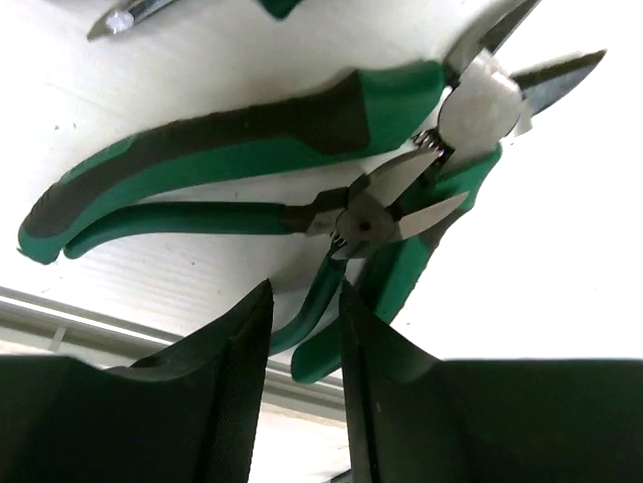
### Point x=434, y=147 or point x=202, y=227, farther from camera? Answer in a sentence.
The more distant is point x=202, y=227.

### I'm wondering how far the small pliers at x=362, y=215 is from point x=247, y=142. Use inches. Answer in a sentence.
The distance is about 1.3 in.

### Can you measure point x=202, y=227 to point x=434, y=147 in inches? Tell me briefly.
Roughly 2.8 in.

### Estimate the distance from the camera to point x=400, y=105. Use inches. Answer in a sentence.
It's about 3.3 in away.

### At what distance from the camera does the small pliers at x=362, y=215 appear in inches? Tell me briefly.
Somewhere near 4.1 in.

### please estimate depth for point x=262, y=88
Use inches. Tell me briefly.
Depth: 3.8 in.

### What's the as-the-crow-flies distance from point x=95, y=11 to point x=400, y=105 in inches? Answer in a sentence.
They're about 2.7 in apart.

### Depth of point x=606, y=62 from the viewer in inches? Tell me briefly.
Roughly 3.7 in from the viewpoint.

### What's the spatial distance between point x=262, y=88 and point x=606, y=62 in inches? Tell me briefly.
Straight line: 3.2 in.

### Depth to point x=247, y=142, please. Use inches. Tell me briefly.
Depth: 3.6 in.

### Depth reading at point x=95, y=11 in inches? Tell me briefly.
About 3.4 in.

